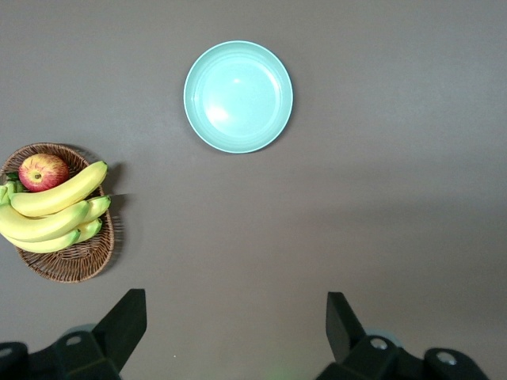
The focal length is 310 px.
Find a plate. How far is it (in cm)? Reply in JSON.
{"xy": [238, 96], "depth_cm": 57.3}
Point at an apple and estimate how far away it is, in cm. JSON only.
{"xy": [43, 170], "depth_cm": 53.5}
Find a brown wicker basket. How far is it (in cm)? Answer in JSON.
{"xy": [78, 263], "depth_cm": 62.3}
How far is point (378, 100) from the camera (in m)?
0.577
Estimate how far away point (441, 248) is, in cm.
62.3
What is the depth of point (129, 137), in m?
0.594
